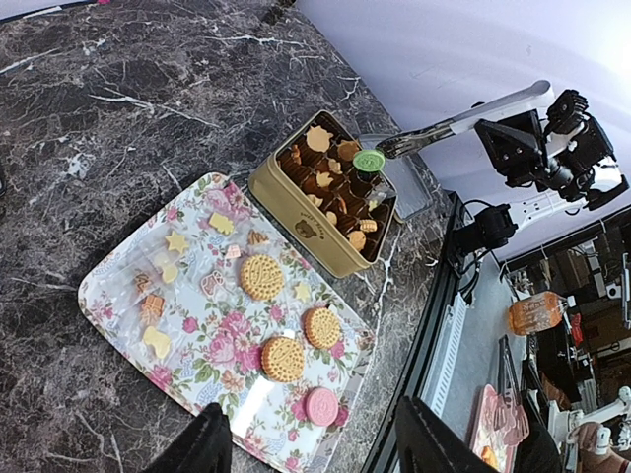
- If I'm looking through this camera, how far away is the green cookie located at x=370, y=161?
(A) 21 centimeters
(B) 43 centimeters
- (B) 43 centimeters
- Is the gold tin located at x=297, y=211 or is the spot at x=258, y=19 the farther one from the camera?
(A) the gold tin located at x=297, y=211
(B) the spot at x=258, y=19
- (B) the spot at x=258, y=19
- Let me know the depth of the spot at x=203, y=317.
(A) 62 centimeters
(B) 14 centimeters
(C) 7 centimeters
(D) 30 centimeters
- (D) 30 centimeters
